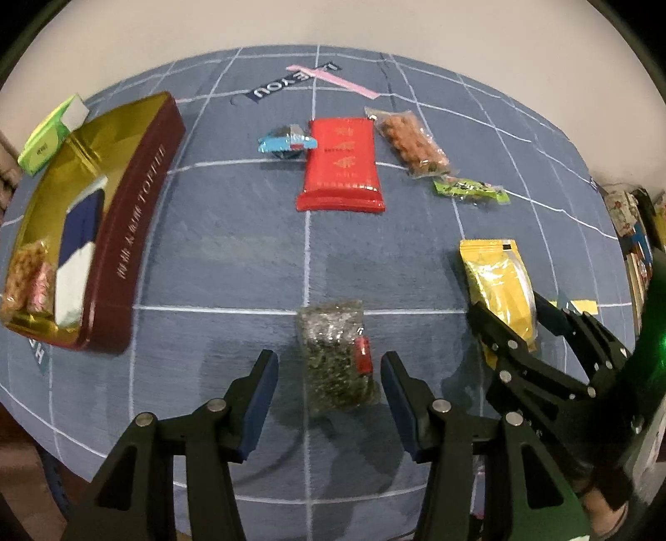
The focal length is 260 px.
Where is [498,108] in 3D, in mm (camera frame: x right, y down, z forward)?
(281, -295, 271)

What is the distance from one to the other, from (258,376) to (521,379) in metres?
0.126

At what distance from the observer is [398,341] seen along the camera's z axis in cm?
15.7

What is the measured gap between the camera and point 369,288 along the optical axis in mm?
165

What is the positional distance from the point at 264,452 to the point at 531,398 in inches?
6.00

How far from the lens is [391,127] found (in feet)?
0.651

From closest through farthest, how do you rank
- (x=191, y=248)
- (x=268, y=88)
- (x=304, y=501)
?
(x=304, y=501)
(x=191, y=248)
(x=268, y=88)

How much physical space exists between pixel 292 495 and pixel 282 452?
1.28 inches

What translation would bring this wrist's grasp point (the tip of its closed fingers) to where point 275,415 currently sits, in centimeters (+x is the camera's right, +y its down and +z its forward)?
(-3.2, 4.3, 0.7)

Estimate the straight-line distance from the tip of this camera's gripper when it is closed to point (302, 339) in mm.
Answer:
15

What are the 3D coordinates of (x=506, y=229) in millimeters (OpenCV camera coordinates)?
(169, -54, 195)

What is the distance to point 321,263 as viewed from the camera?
0.550ft

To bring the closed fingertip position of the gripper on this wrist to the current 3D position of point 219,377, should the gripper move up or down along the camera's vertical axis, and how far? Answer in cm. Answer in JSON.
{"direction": "down", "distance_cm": 2.2}

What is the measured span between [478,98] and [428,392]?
1.437ft

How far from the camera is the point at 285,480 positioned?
0.124 metres

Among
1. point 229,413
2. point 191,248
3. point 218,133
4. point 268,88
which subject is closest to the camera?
point 229,413

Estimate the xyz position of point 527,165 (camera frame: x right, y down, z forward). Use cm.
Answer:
(26.6, -16.3, 23.4)

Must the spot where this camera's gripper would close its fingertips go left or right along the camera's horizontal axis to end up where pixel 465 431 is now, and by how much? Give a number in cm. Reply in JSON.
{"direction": "right", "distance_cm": 4.1}

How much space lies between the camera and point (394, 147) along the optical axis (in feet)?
0.666

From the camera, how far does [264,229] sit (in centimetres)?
17.1

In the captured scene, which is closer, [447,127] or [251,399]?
[251,399]

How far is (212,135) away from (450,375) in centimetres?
28.7

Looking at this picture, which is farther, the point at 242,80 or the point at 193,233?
the point at 242,80

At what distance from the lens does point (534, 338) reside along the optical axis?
0.482 ft

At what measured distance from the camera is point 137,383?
0.432ft

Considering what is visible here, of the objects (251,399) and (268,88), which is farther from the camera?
(268,88)

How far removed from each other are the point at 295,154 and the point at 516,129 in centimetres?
35.6
